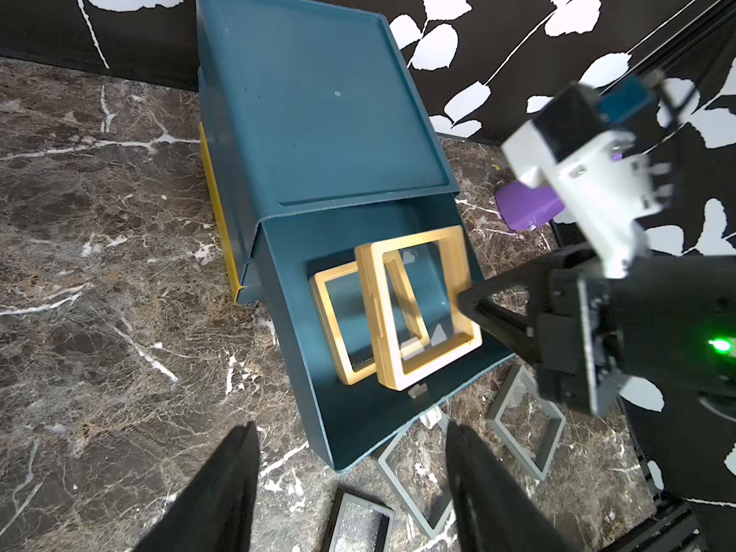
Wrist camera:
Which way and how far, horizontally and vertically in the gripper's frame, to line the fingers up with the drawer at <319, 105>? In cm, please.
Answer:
Move 3 centimeters to the left and 7 centimeters up.
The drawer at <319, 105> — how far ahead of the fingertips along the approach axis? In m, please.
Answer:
0.22 meters in the pointing direction.
